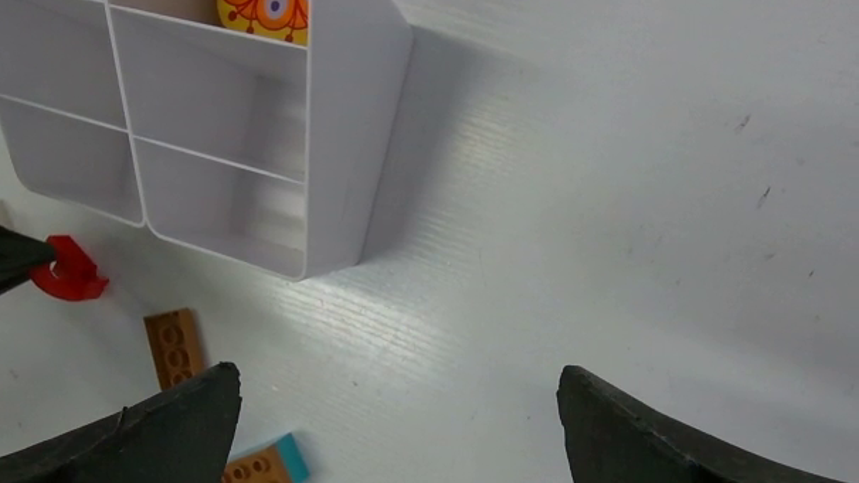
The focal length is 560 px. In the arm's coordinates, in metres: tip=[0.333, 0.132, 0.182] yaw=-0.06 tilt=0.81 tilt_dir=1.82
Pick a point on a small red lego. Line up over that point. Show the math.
Small red lego: at (68, 271)
Where the gripper would land: (505, 307)
Offset right in the picture ≈ -0.300 m
Offset up in the picture ≈ 0.017 m
Picture right, in the arm's axes = (cos(yaw), sin(yaw)) = (cos(-0.06), sin(-0.06)) = (0.998, -0.060)
Picture up, in the arm's axes = (-sin(yaw), cos(yaw)) = (0.060, 0.998)
Move = offset right × picture right + offset up × picture up = -0.300 × (0.998, -0.060) + 0.017 × (0.060, 0.998) = (-0.298, 0.035) m
Target = tip + move = (0.333, 0.132) + (-0.298, 0.035) = (0.035, 0.167) m
Length of the move = √((-0.298)² + 0.035²) = 0.300 m
Lined up before the move (within 0.02 m)? 0.300 ≥ 0.02, so no
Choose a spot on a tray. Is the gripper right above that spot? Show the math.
Tray: at (356, 140)
Where the gripper would land: (505, 307)
Offset right in the picture ≈ -0.065 m
Offset up in the picture ≈ 0.085 m
Picture right, in the arm's axes = (cos(yaw), sin(yaw)) = (cos(-0.06), sin(-0.06)) = (0.998, -0.060)
Picture up, in the arm's axes = (-sin(yaw), cos(yaw)) = (0.060, 0.998)
Move = offset right × picture right + offset up × picture up = -0.065 × (0.998, -0.060) + 0.085 × (0.060, 0.998) = (-0.060, 0.089) m
Target = tip + move = (0.333, 0.132) + (-0.060, 0.089) = (0.273, 0.221) m
Length of the move = √((-0.060)² + 0.089²) = 0.107 m
Lined up (within 0.02 m)? 0.107 ≥ 0.02, so no
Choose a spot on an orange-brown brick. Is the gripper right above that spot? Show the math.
Orange-brown brick: at (175, 347)
Where the gripper would land: (505, 307)
Offset right in the picture ≈ -0.220 m
Offset up in the picture ≈ -0.034 m
Picture right, in the arm's axes = (cos(yaw), sin(yaw)) = (cos(-0.06), sin(-0.06)) = (0.998, -0.060)
Picture up, in the arm's axes = (-sin(yaw), cos(yaw)) = (0.060, 0.998)
Move = offset right × picture right + offset up × picture up = -0.220 × (0.998, -0.060) + (-0.034) × (0.060, 0.998) = (-0.222, -0.021) m
Target = tip + move = (0.333, 0.132) + (-0.222, -0.021) = (0.111, 0.111) m
Length of the move = √((-0.222)² + (-0.021)²) = 0.223 m
Lined up (within 0.02 m)? 0.223 ≥ 0.02, so no
